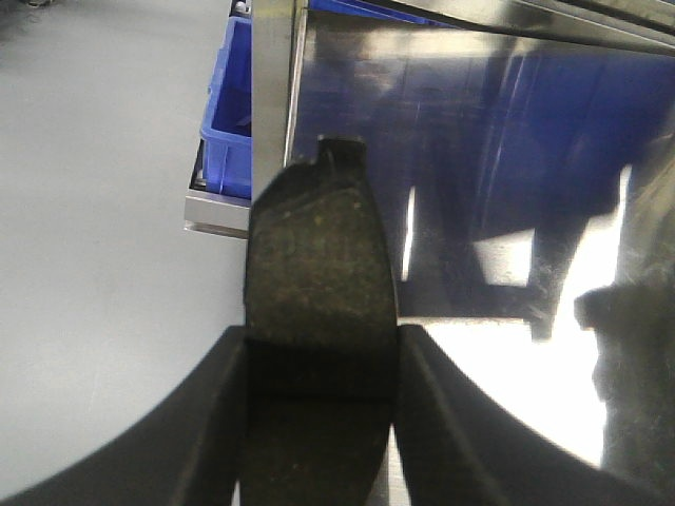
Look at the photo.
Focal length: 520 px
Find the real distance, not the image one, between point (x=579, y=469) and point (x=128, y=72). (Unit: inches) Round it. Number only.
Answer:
67
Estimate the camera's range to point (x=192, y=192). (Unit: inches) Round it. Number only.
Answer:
41
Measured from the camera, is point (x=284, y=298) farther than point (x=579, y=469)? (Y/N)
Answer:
Y
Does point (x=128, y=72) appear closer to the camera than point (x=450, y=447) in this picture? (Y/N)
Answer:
N
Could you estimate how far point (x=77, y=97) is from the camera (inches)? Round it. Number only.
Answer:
59
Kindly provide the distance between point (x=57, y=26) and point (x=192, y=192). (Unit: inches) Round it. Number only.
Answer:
41
